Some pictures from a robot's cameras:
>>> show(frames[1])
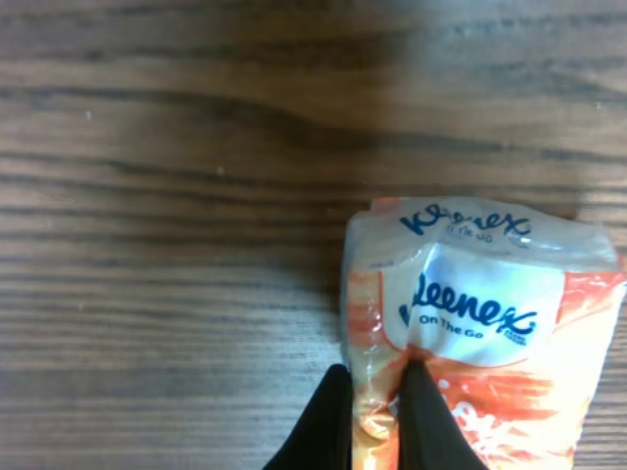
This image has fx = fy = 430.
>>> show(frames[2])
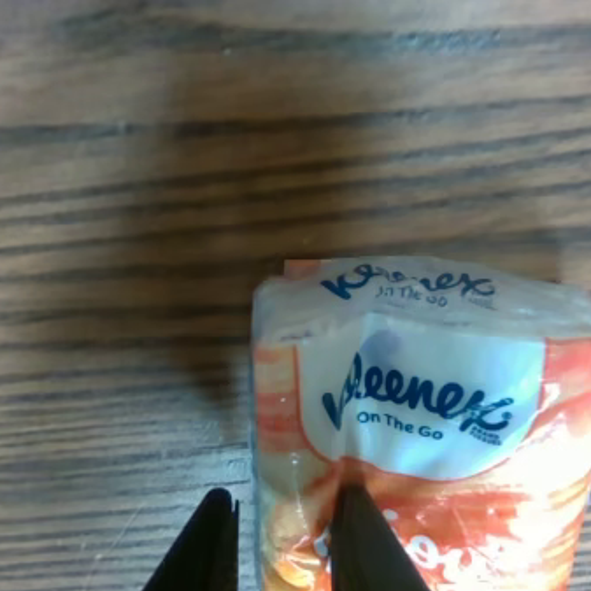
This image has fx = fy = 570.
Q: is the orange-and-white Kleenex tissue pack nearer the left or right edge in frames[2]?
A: right
